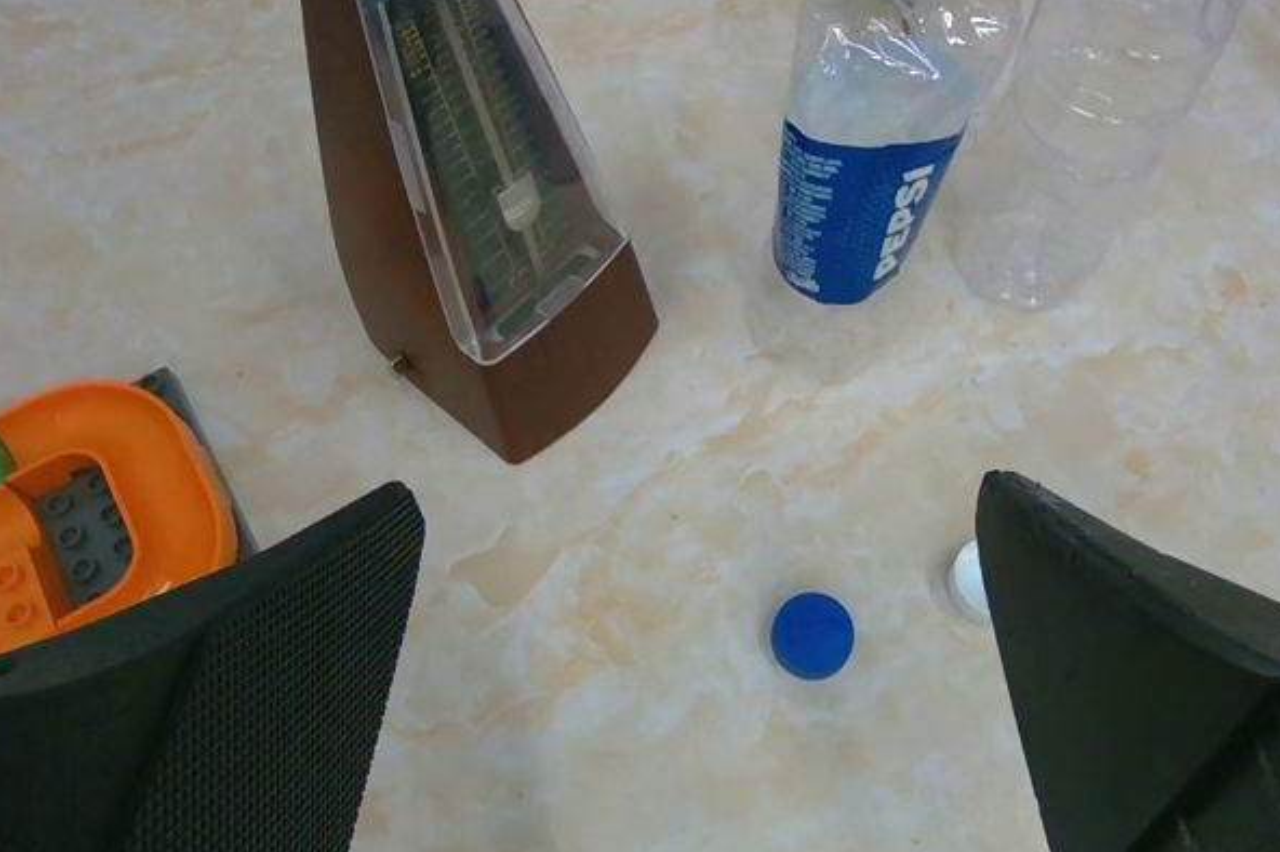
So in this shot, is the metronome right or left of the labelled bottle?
Left
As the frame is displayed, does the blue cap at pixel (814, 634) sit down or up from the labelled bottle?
Down
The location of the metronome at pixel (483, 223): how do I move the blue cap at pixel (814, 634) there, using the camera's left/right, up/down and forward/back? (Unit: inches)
Left 4.4 inches, up 5.6 inches, back 1.4 inches
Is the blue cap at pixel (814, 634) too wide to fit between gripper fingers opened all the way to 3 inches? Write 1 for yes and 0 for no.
0
